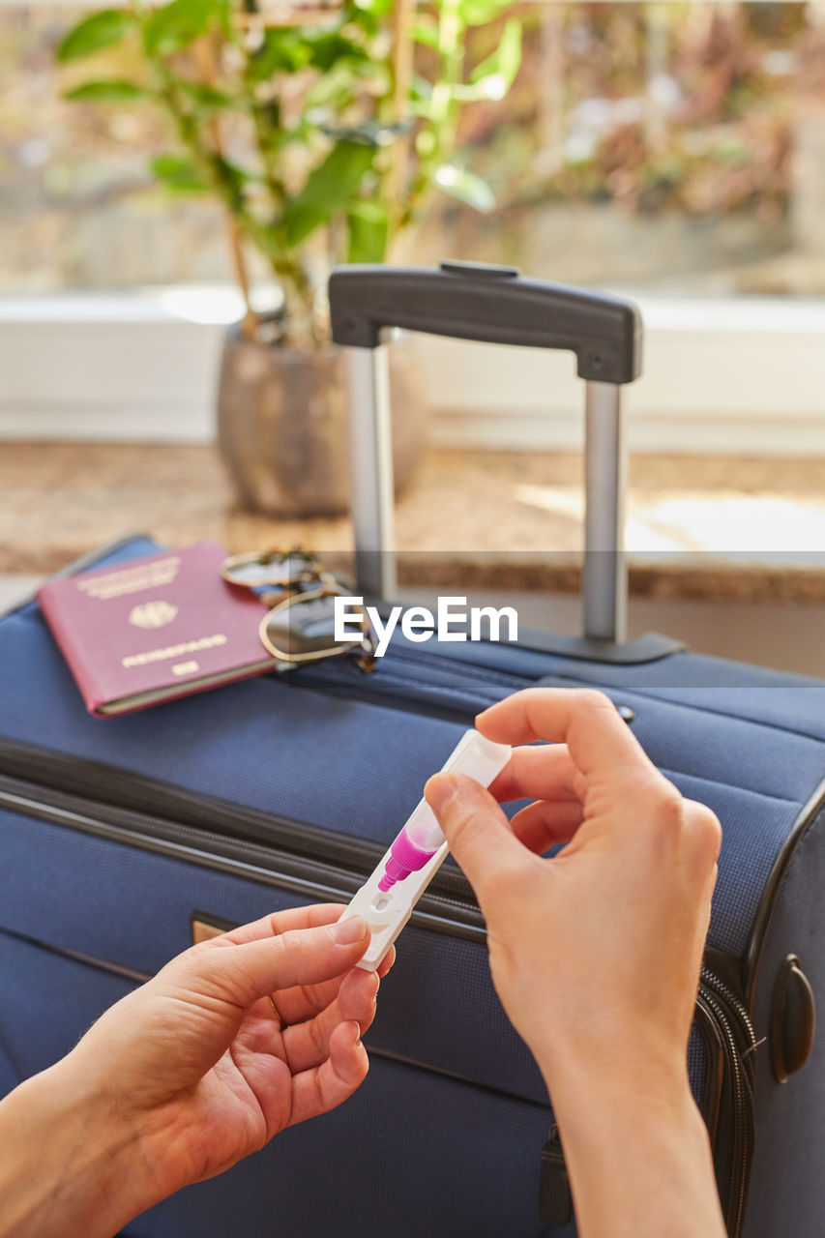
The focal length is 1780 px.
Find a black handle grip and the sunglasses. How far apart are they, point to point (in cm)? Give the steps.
Black handle grip: at (488, 312), depth: about 96.8 cm
Sunglasses: at (300, 606), depth: about 100.1 cm
Difference across the image: about 19.1 cm
Depth difference = 100.1 - 96.8 = 3.3 cm
Straight-line distance = sqrt(difference across the image^2 + depth difference^2) = sqrt(19.1^2 + 3.3^2) = 19.4 cm
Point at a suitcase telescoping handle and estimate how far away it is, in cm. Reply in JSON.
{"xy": [489, 322], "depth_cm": 97.1}
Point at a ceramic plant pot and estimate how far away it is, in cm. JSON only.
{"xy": [303, 425], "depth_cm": 129.8}
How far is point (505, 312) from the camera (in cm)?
96.2
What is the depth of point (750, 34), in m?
1.402
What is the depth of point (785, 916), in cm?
84.1
